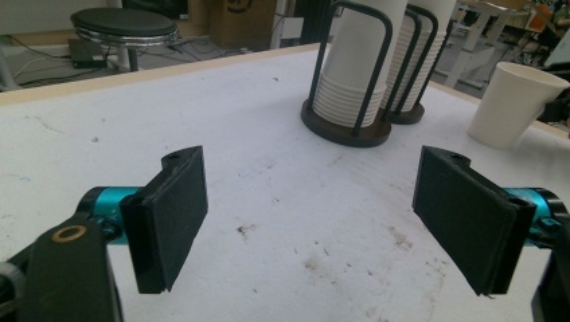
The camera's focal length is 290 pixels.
<question>which of pixel (553, 161) and the stacks @ (354, 74) does the camera see from farther away</question>
<answer>Pixel (553, 161).</answer>
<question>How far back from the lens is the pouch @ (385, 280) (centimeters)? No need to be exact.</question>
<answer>Not found.</answer>
<question>Where in the image can you see the single cup?</question>
<answer>(510, 103)</answer>
